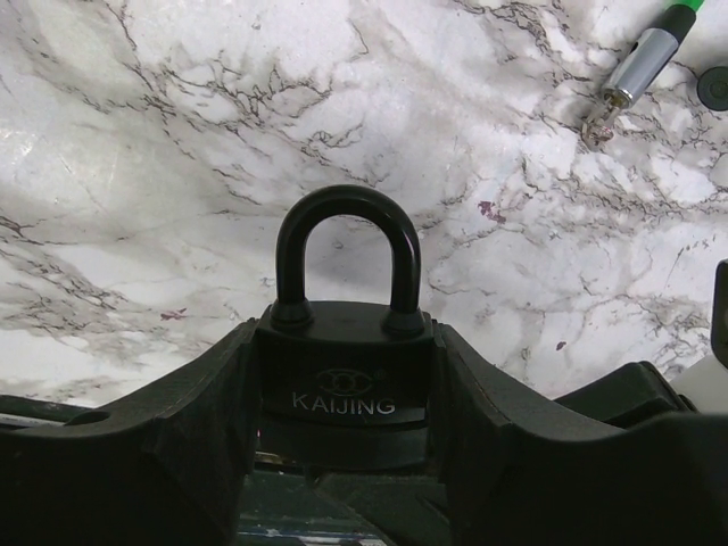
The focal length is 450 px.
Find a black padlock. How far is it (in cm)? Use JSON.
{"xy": [345, 364], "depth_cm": 12.5}
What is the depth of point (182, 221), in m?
0.234
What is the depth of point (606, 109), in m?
0.280
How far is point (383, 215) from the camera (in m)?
0.122
